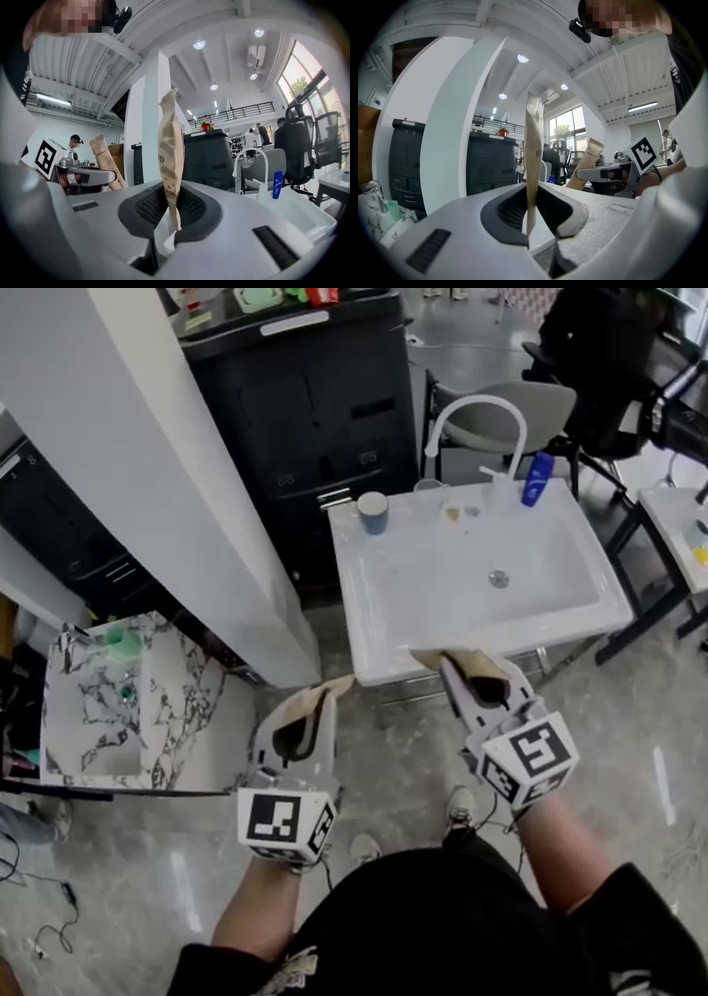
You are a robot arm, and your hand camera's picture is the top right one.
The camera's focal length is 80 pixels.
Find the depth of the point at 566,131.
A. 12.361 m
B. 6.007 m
B.
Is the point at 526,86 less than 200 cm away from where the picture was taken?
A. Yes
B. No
B.
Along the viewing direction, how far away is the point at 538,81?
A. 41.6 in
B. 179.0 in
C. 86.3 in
B.
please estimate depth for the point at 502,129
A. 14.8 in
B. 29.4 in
B.
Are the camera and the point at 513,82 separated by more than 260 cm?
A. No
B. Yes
B.
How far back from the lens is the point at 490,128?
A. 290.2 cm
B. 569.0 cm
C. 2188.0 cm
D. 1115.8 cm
B.
